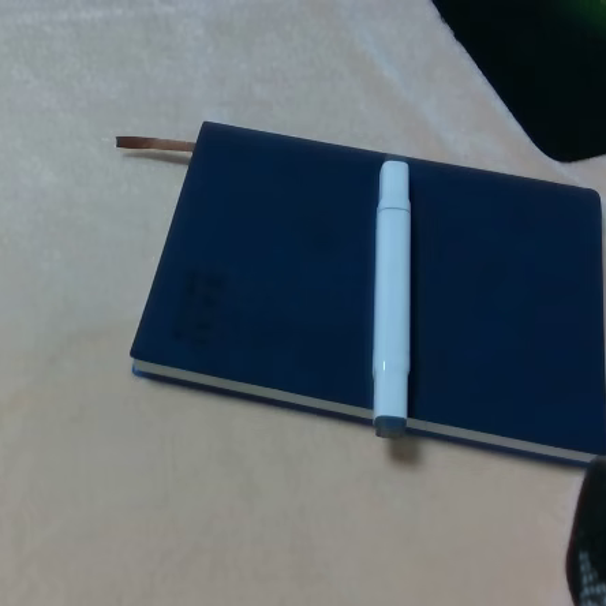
left or right from the fingertips to the pen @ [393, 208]: right
the notebook @ [260, 310] L/R of the jaws: right
depth to the notebook @ [260, 310]: 383 mm
the pen forward distance from tips along the gripper's axis: 290 mm
